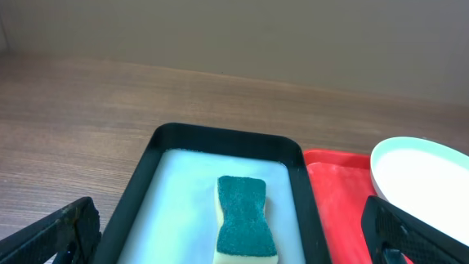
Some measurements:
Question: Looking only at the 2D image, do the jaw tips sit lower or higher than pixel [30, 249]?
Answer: higher

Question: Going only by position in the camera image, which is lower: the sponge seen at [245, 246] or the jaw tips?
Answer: the sponge seen at [245, 246]

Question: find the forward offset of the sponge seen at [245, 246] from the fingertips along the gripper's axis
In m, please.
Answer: 0.084 metres

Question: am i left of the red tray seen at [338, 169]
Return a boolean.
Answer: true

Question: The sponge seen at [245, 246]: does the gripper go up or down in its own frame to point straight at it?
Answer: down

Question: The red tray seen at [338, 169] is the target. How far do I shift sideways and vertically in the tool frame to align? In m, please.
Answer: right: 0.150 metres and down: 0.155 metres

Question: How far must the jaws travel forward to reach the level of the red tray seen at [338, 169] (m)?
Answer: 0.229 metres

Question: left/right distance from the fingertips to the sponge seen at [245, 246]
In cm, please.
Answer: right: 1.3 centimetres

